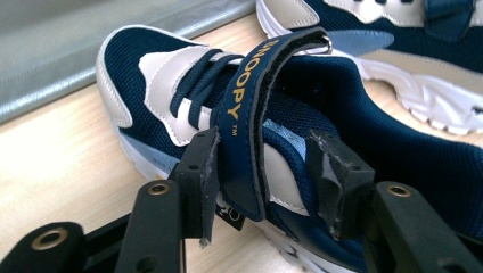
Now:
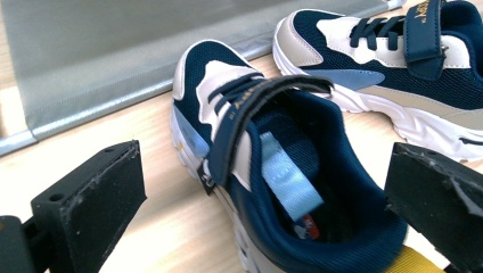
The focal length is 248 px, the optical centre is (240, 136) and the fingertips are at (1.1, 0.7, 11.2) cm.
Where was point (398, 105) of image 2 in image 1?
[405, 72]
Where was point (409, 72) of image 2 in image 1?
[426, 31]
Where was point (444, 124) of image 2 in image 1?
[458, 92]
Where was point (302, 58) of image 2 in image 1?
[293, 17]
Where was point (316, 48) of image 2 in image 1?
[310, 4]
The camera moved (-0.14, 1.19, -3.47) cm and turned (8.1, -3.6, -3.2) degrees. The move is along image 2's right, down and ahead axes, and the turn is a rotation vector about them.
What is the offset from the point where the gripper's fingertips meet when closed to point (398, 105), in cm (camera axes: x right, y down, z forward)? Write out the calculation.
Match in image 1: (405, 72)
Lens distortion: small
Corrected for the turn = (405, 72) rotated by (-8.1, 3.6, 3.2) degrees = (427, 116)
Shift in x = 427 - 398 = 29 px
Pixels from centre = 427 - 240 = 187 px
Depth = (focal length * move right - pixels from centre * move ahead) / shift = (248 * (-0.14) - 187 * (-3.47)) / 29 = (-34.72 - (-648.89)) / 29 = 614.17 / 29 = 21.2 cm
Right of the camera ≈ 13.7 cm
Down from the camera ≈ -2.7 cm
Offset = (right, down, depth) - fingertips = (13.7, -2.7, 21.2) - (1.1, 0.7, 11.2) = (12.6, -3.4, 10.0) cm
Between the fingers? no
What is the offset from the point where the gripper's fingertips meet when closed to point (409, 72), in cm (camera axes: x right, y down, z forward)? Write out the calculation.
Match in image 1: (426, 31)
Lens distortion: small
Corrected for the turn = (426, 31) rotated by (-8.1, 3.6, 3.2) degrees = (447, 77)
Shift in x = 447 - 409 = 38 px
Pixels from centre = 447 - 240 = 207 px
Depth = (focal length * move right - pixels from centre * move ahead) / shift = (248 * (-0.14) - 207 * (-3.47)) / 38 = (-34.72 - (-718.29)) / 38 = 683.57 / 38 = 18.0 cm
Right of the camera ≈ 12.5 cm
Down from the camera ≈ -4.7 cm
Offset = (right, down, depth) - fingertips = (12.5, -4.7, 18.0) - (1.1, 0.7, 11.2) = (11.4, -5.4, 6.8) cm
Between the fingers? no
